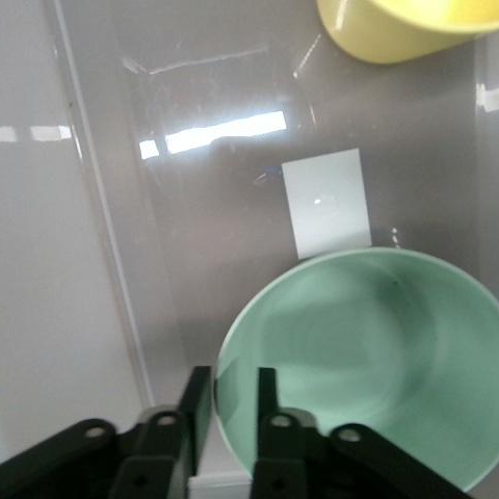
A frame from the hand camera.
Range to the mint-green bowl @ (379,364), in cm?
~20.4 cm
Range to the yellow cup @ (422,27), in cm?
~9.3 cm
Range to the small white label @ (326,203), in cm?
~18.8 cm
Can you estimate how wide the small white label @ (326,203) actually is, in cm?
~3.6 cm
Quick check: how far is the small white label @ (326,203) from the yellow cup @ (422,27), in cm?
~9.9 cm
